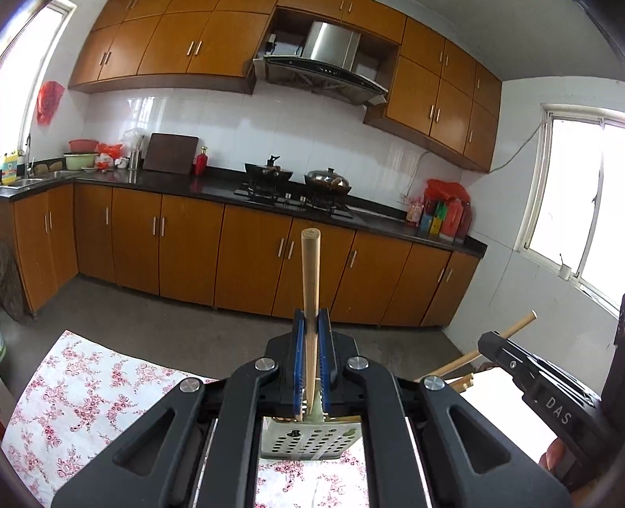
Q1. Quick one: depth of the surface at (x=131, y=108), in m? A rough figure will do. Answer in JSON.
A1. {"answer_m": 1.3}

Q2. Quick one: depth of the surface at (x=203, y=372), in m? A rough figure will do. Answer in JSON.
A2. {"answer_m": 1.0}

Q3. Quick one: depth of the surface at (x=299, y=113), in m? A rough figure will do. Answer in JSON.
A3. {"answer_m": 1.6}

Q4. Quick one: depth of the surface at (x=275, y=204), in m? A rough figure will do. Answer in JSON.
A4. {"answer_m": 1.3}

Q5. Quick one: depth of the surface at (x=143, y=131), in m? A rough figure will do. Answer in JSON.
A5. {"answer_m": 1.4}

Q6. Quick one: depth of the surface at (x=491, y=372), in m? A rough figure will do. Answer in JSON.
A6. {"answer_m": 0.5}

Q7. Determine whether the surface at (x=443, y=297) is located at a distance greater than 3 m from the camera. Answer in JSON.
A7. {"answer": false}

